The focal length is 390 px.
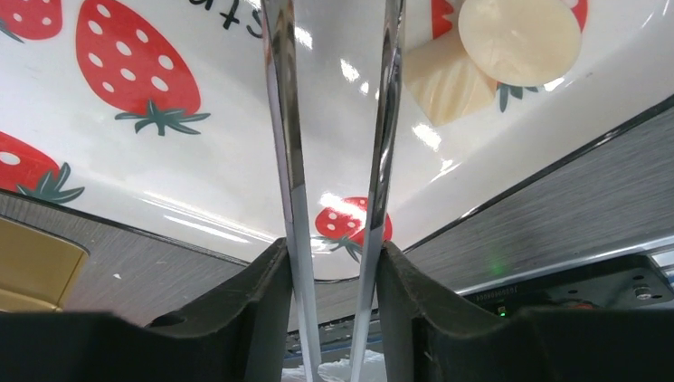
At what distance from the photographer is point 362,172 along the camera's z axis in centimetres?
19.3

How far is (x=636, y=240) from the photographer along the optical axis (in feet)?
0.756

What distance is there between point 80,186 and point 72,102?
0.067 metres

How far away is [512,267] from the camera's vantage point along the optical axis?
0.889 ft

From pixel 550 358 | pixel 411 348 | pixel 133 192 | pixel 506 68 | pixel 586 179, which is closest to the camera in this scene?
pixel 550 358

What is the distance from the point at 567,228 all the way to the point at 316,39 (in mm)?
185

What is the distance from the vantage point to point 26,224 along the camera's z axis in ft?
0.907

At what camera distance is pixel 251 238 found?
0.253 meters

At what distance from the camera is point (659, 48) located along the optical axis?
121mm

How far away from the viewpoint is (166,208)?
233 mm

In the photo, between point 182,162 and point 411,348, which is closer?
point 411,348

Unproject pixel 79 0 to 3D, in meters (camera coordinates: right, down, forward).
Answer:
(-0.086, -0.064, 0.131)

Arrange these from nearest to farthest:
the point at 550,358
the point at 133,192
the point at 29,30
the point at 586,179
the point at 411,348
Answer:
the point at 550,358
the point at 411,348
the point at 29,30
the point at 586,179
the point at 133,192

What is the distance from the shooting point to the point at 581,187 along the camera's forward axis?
0.639 feet

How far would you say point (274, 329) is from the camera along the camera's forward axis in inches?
4.12

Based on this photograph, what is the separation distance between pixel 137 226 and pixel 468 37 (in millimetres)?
208

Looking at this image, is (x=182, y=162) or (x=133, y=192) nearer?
(x=182, y=162)

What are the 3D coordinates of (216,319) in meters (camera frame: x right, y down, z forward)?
(-0.022, 0.024, 0.072)

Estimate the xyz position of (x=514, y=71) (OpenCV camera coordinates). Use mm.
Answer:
(54, -36, 118)

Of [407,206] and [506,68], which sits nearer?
[506,68]

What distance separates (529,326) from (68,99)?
0.196 m

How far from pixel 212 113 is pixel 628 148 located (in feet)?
0.601

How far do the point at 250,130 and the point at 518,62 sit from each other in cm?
11.1
